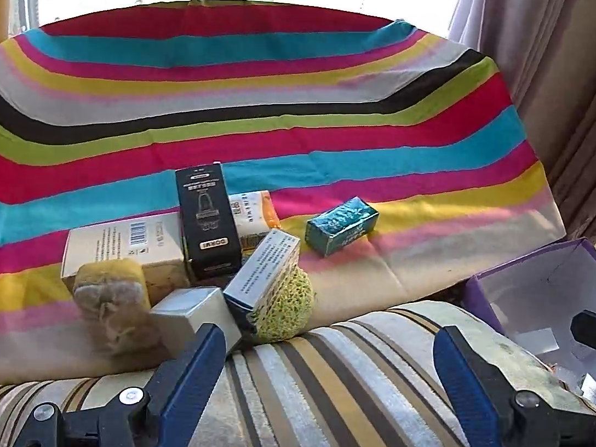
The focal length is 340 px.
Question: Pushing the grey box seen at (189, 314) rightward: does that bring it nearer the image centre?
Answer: yes

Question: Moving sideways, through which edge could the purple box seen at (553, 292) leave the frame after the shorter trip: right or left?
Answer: right

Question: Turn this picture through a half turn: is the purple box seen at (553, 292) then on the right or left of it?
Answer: left

